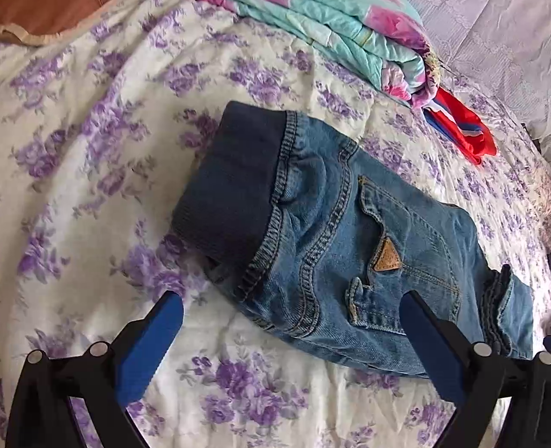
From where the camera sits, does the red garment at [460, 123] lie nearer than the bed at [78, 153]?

no

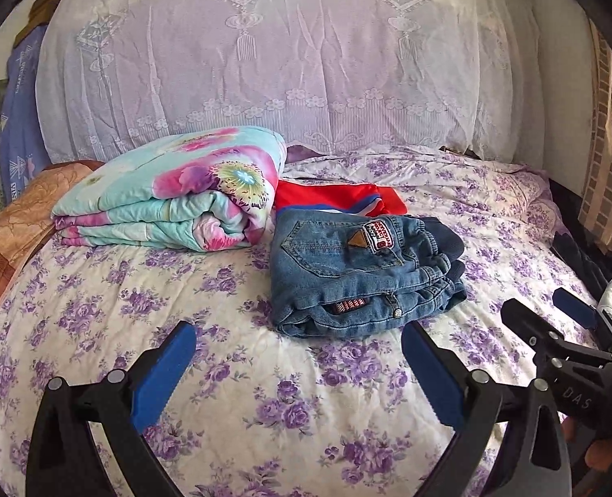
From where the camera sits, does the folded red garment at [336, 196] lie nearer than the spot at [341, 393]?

no

